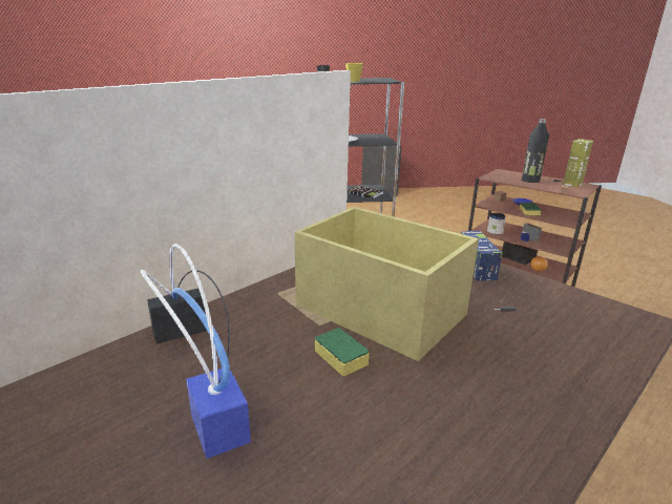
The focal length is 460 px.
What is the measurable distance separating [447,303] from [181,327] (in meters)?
0.62

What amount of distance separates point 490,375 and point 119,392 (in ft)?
2.62

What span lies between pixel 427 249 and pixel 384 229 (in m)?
0.14

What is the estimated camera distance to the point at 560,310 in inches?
50.53

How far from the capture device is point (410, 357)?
107.4 centimetres

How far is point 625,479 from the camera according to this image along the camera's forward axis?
1.72m

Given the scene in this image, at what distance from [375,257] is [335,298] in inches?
7.22

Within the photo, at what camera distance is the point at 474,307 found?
1288 mm

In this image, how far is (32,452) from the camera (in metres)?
0.79

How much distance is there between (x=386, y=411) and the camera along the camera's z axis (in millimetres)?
917

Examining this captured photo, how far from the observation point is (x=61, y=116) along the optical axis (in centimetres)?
108.6

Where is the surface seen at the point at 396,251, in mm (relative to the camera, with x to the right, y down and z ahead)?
(170, -1, 1309)

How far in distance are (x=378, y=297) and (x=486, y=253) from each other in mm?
477

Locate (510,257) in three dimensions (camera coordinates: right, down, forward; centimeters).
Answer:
(97.6, 3.4, 264.2)

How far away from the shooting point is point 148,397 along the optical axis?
926 millimetres

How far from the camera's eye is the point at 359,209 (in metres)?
1.35

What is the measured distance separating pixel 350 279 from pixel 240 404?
0.43 metres

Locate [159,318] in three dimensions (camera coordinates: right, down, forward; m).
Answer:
(-0.423, 0.160, 1.069)
